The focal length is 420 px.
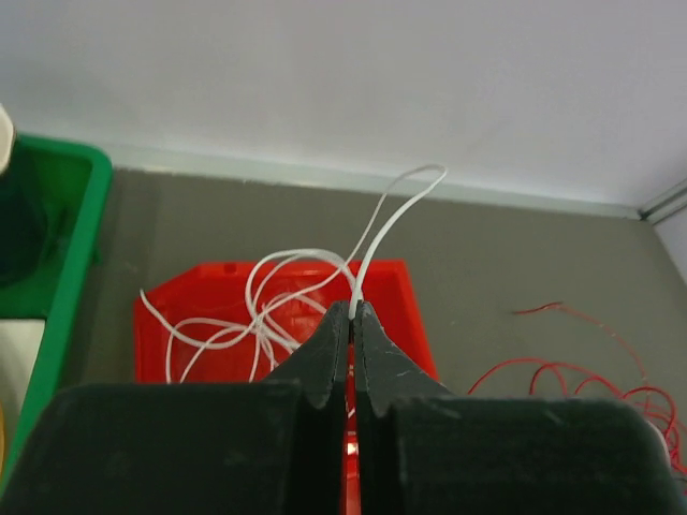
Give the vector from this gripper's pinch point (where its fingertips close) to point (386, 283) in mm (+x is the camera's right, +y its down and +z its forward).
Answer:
(26, -1, 154)

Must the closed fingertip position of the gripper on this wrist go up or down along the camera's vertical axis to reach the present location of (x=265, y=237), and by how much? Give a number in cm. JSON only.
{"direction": "up", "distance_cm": 3.7}

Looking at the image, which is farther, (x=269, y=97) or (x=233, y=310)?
(x=269, y=97)

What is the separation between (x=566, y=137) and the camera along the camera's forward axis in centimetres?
46.9

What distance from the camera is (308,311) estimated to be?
1.070 feet

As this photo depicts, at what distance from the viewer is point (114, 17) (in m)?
0.277

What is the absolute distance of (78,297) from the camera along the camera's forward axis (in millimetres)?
233

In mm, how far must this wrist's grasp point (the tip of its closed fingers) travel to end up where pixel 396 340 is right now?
153

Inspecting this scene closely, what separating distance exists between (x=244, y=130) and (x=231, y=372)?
0.216 m

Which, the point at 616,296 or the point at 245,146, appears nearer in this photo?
the point at 245,146

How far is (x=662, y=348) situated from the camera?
48.7 cm

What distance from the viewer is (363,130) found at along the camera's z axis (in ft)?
1.336

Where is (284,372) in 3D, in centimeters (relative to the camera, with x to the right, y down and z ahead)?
(-1.3, 2.3, 8.4)

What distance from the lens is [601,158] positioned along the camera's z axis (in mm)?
516

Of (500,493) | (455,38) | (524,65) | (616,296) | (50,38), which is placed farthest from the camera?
(616,296)

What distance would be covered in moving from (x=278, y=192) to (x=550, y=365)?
1.030ft

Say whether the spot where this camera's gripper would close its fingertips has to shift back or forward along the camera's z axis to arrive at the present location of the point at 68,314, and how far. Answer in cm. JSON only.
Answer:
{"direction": "forward", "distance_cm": 7.5}

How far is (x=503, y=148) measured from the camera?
0.467 metres

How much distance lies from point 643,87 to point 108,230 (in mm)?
514

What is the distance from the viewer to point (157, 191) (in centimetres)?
34.8

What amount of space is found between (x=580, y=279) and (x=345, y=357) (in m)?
0.484

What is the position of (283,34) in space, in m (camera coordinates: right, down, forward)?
(-0.048, -0.165, 0.308)

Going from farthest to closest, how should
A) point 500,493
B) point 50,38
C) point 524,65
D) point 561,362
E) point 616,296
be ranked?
point 616,296
point 561,362
point 524,65
point 50,38
point 500,493

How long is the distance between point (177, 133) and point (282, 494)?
15.47 inches

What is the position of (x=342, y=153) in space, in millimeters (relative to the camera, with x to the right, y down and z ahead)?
(-6, -107, 431)

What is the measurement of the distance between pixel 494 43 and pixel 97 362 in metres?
0.384

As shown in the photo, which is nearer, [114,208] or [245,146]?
[114,208]
